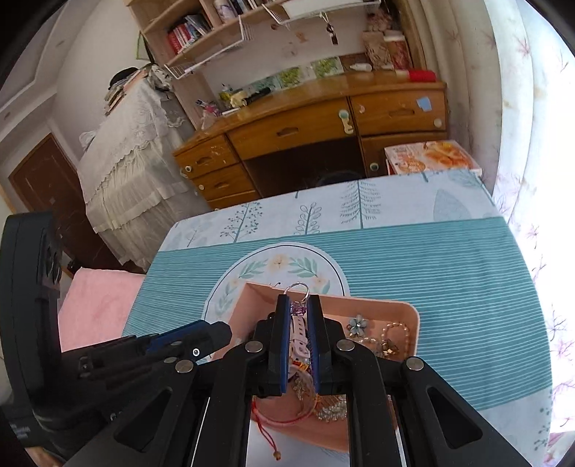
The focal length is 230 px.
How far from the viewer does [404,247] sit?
298 mm

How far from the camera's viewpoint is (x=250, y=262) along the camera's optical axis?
410 mm

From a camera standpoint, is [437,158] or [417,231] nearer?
[417,231]

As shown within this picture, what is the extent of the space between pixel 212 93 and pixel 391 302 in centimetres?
194.6

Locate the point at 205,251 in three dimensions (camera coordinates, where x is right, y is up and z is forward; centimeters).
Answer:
(-18.3, -4.0, 48.5)

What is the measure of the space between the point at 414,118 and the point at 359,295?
89.3 cm

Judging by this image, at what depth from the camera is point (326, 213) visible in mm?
422

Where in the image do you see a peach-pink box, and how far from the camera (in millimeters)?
(362,303), 230 millimeters

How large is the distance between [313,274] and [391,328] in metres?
0.148

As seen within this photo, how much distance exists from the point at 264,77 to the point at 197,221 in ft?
4.640

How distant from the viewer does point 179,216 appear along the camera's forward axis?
1463 mm

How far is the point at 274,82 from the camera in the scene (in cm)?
144.4

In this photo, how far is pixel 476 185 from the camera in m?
0.317

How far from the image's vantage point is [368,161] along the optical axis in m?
1.021

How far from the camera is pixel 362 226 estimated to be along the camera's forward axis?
36.3 cm

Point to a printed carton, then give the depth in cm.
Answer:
(433, 154), 65.7 cm

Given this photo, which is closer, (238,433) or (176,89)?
(238,433)

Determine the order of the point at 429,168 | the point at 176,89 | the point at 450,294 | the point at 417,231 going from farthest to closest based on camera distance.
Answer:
the point at 176,89, the point at 429,168, the point at 417,231, the point at 450,294

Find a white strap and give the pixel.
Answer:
(300,337)

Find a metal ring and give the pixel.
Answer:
[298,288]

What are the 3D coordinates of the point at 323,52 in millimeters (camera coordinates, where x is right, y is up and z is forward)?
(235, 1255, 1178)
